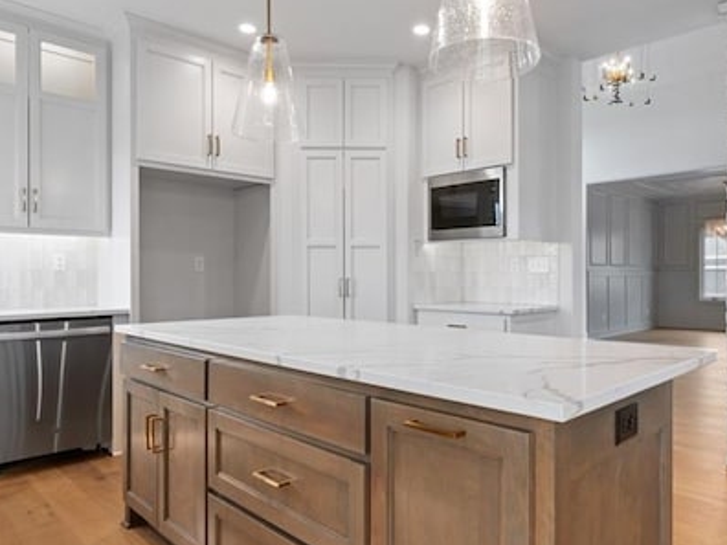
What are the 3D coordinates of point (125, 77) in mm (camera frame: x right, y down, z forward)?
(-1497, -1234, 3663)

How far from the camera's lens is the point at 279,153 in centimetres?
428

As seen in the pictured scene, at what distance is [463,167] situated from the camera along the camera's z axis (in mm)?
4139

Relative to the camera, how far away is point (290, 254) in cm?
426

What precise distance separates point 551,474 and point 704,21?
3.52 metres

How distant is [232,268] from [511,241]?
2.22 m

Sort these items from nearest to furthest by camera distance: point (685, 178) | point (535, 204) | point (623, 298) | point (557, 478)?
point (557, 478)
point (535, 204)
point (685, 178)
point (623, 298)

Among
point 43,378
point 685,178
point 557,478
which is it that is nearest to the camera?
point 557,478

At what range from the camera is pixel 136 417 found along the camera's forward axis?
2.42 m

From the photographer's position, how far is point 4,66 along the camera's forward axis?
349 cm

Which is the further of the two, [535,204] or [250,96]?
[535,204]

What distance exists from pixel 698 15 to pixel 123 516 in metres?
4.16

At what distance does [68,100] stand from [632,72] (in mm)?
4880

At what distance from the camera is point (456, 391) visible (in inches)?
45.4

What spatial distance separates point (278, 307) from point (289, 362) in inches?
107

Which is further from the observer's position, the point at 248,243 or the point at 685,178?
the point at 685,178

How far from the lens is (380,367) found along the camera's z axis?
1.37 meters

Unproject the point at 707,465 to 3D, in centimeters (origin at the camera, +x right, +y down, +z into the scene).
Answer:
(198, 111, 316)

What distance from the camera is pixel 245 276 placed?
453 cm

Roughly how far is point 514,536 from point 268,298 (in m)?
3.31

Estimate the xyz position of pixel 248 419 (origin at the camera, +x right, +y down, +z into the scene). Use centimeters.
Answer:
(-35, 45, 178)

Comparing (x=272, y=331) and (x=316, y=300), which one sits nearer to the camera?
(x=272, y=331)

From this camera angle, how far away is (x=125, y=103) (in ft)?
12.0
